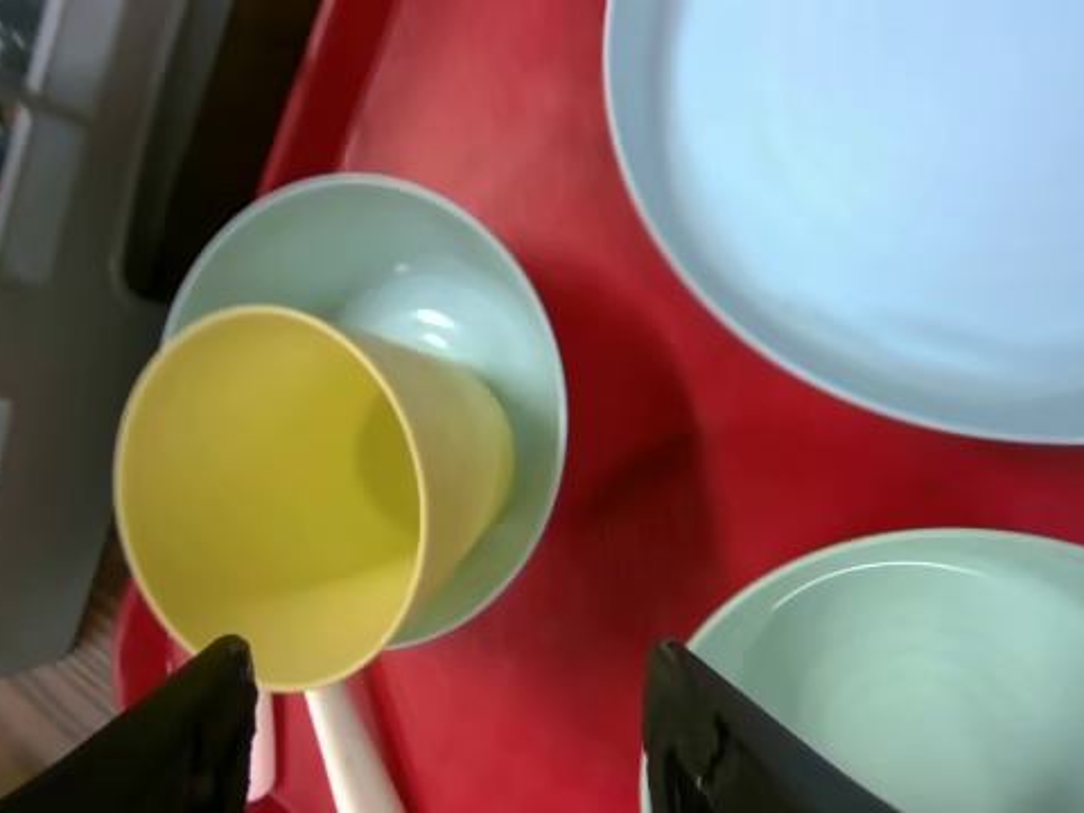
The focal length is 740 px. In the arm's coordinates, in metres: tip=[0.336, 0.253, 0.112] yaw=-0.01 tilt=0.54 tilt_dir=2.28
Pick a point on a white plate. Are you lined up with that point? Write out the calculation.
White plate: pixel (897, 156)
Where the gripper would land: (606, 519)
Gap right in the image ~ 0.068 m
Gap up in the image ~ 0.092 m
Image right, in the arm's axes = (cos(yaw), sin(yaw)) = (cos(-0.01), sin(-0.01)) = (1.000, -0.010)
Image up, in the arm's axes = (-sin(yaw), cos(yaw)) = (0.010, 1.000)
Move = gap right * image right + gap up * image up = 0.068 * (1.000, -0.010) + 0.092 * (0.010, 1.000) = (0.069, 0.091) m
New position = tip + move = (0.336, 0.253) + (0.069, 0.091) = (0.405, 0.344) m
Distance to move = sqrt(0.069**2 + 0.091**2) = 0.114 m
Lined up (within 0.02 m)? 0.114 >= 0.02, so no
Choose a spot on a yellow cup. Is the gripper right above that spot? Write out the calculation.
Yellow cup: pixel (315, 443)
Where the gripper would land: (606, 519)
Gap right in the image ~ -0.074 m
Gap up in the image ~ 0.021 m
Image right, in the arm's axes = (cos(yaw), sin(yaw)) = (cos(-0.01), sin(-0.01)) = (1.000, -0.010)
Image up, in the arm's axes = (-sin(yaw), cos(yaw)) = (0.010, 1.000)
Move = gap right * image right + gap up * image up = -0.074 * (1.000, -0.010) + 0.021 * (0.010, 1.000) = (-0.074, 0.022) m
New position = tip + move = (0.336, 0.253) + (-0.074, 0.022) = (0.262, 0.275) m
Distance to move = sqrt((-0.074)**2 + 0.022**2) = 0.077 m
Lined up (within 0.02 m)? 0.077 >= 0.02, so no
